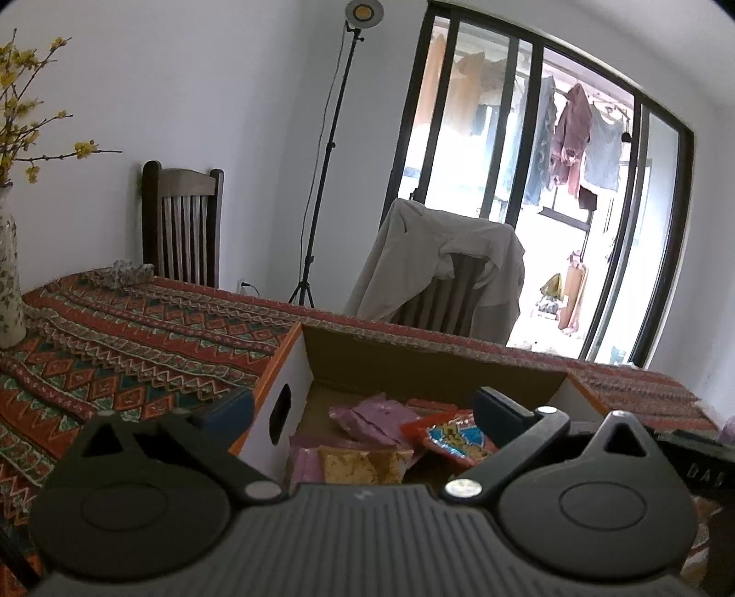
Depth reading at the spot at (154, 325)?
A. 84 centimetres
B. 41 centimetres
B
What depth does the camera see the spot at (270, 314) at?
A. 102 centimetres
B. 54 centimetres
B
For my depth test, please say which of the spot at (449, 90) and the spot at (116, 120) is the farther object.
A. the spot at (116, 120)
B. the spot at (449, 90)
B
